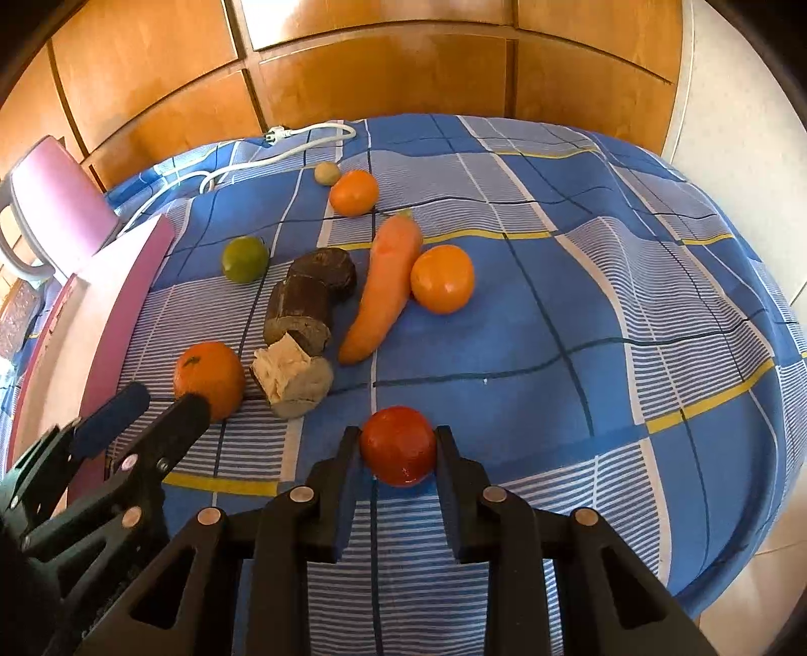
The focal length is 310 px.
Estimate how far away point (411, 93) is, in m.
0.34
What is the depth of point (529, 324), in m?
0.15
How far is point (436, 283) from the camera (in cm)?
14.9
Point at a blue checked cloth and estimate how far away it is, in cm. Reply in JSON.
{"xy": [580, 282], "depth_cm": 15.6}
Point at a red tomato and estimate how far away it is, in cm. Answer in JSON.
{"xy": [398, 446], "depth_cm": 10.6}
